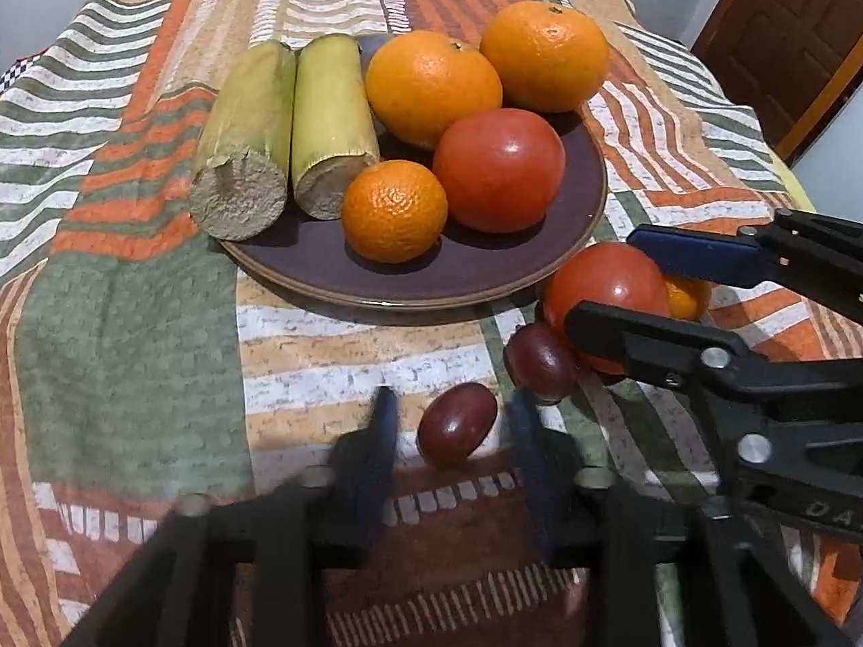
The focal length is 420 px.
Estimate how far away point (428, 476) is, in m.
0.115
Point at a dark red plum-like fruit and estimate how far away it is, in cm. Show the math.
Pixel: (457, 426)
Opposite edges: (424, 459), (488, 388)
Size in the image = sqrt((488 - 424)**2 + (459 - 388)**2) = 96 px
Actual size ~ 2.8 cm
Distance from the camera = focal length * actual size / size in the image = 420 * 2.8 / 96 = 12.2 cm
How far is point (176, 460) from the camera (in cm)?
10.2
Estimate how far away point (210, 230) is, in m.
0.123
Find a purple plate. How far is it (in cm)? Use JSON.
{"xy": [491, 277], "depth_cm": 14.4}
